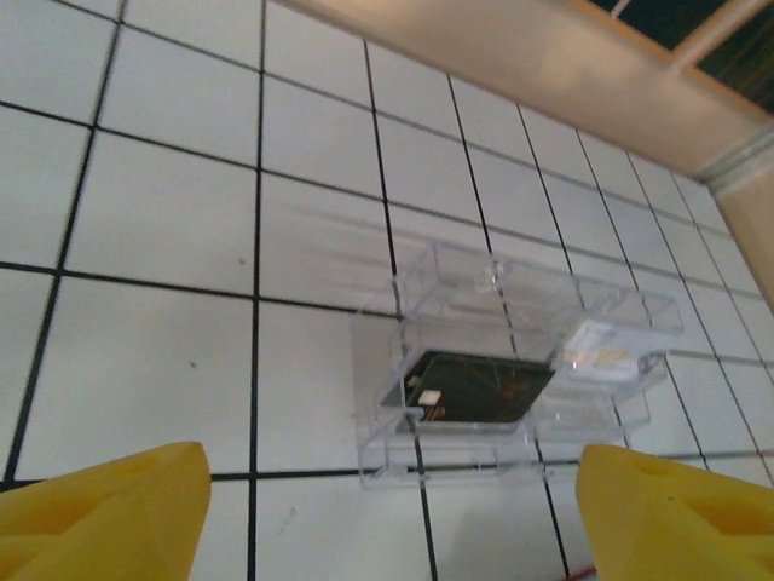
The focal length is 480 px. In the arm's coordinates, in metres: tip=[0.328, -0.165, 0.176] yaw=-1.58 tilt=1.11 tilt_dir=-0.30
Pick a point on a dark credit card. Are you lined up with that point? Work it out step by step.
Dark credit card: pixel (478, 387)
Where the gripper would land if it went straight down: (209, 539)
Gap right in the image: about 0.114 m
Gap up in the image: about 0.074 m
Image right, in the arm's axes = (cos(yaw), sin(yaw)) = (cos(-1.58), sin(-1.58)) = (-0.009, -1.000)
Image up, in the arm's axes = (-sin(yaw), cos(yaw)) = (1.000, -0.009)
Move = gap right * image right + gap up * image up = 0.114 * (-0.009, -1.000) + 0.074 * (1.000, -0.009) = (0.073, -0.115) m
New position = tip + move = (0.328, -0.165) + (0.073, -0.115) = (0.401, -0.280) m
Distance to move = sqrt(0.073^2 + (-0.115)^2) = 0.136 m
Lined up (within 0.02 m)? 0.136 >= 0.02, so no
